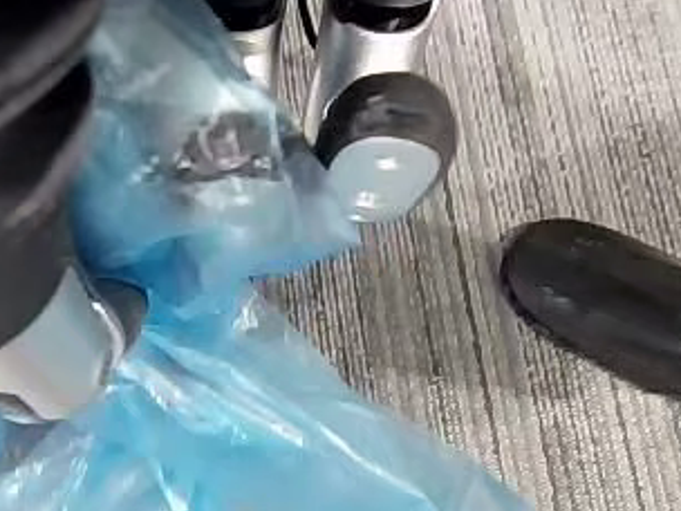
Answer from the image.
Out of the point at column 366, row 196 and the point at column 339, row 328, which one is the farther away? The point at column 339, row 328
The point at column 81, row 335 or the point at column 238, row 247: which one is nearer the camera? The point at column 81, row 335
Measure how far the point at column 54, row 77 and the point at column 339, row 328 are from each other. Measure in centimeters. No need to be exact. ~35 centimeters
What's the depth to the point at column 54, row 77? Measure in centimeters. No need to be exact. ~5 centimeters
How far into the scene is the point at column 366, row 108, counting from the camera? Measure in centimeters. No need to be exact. ~11 centimeters
